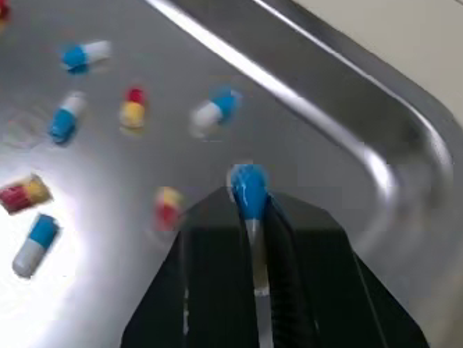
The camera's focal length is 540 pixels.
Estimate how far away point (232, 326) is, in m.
0.06
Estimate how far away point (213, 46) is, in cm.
25.8
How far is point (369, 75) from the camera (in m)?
0.22
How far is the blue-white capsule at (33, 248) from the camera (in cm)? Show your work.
Physical size ≈ 2.3 cm
Edge pixels: (20, 274), (51, 217)
Apparent size = √((51 − 20)² + (274 − 217)²) = 65 px
Distance = focal length × physical size / apparent size = 540 × 2.3 / 65 = 19.1 cm
